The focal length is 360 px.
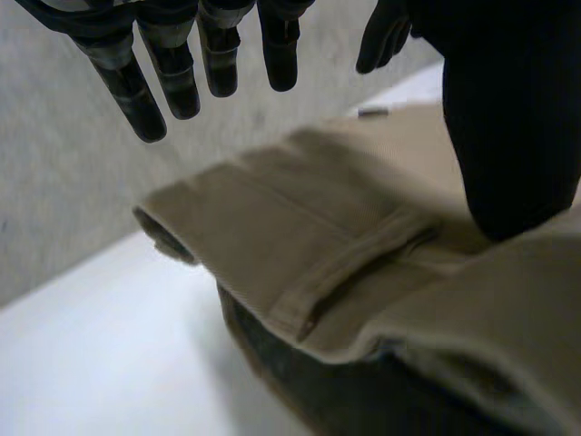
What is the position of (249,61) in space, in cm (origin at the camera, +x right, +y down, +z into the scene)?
(-7.3, -27.7, 61.6)

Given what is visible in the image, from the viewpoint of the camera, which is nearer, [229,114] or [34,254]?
[34,254]

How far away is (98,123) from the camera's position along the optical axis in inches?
20.70

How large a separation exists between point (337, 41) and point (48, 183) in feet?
1.84

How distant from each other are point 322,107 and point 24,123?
0.49 m

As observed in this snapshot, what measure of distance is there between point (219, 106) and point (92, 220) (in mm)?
274

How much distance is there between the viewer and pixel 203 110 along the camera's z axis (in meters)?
0.59

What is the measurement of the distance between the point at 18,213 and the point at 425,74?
31.32 inches

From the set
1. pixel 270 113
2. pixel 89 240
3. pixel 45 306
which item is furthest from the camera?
pixel 270 113

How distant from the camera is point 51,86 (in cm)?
49.0

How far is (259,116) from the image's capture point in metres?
0.64

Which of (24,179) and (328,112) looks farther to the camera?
(328,112)

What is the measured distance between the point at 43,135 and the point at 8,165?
0.196ft

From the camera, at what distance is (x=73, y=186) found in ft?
1.72

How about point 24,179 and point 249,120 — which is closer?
point 24,179

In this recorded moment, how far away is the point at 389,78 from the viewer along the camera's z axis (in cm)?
77.0

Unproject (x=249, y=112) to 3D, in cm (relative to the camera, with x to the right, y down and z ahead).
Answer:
(-7.5, -19.4, 63.3)

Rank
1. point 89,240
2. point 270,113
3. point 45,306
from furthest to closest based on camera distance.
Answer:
point 270,113 > point 89,240 > point 45,306

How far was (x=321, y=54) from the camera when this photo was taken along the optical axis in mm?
681

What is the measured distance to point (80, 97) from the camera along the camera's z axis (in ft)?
1.67

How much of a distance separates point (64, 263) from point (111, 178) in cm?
14.8

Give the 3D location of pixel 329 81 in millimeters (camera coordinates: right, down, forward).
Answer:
(76, -275, 700)

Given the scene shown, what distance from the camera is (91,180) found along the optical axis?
53.5cm
